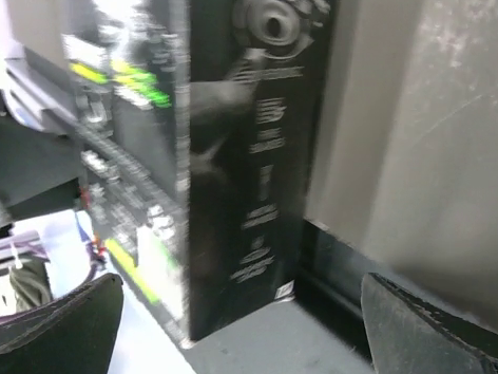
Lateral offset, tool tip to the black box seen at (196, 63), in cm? Left by 1.0 cm.
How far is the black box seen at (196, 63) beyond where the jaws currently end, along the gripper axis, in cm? 1.6 cm.
